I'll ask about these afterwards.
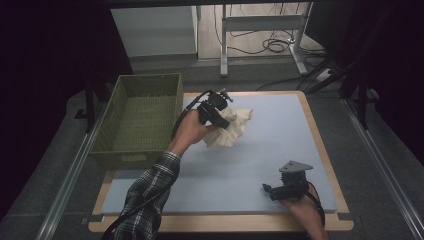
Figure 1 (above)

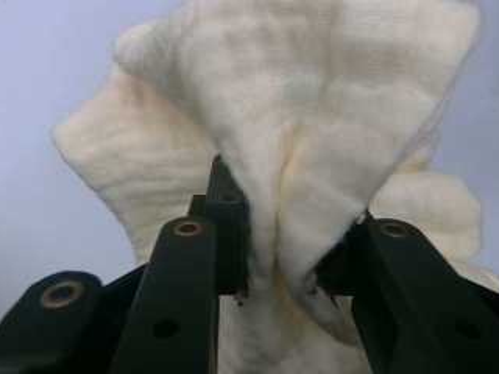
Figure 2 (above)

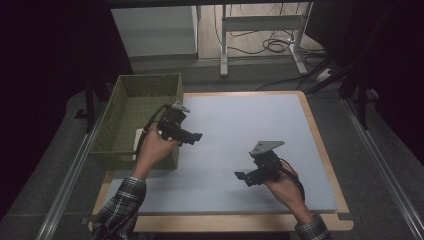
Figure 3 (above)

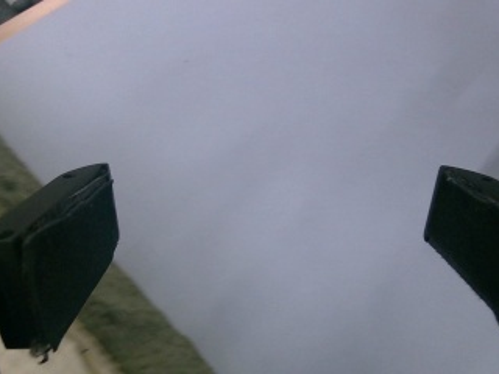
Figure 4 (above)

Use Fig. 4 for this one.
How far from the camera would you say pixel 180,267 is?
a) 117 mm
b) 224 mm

b

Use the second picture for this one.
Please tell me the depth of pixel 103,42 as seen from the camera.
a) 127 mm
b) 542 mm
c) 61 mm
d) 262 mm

d

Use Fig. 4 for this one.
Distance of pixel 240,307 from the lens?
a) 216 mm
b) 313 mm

a

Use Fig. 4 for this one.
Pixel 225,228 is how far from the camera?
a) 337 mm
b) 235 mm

b

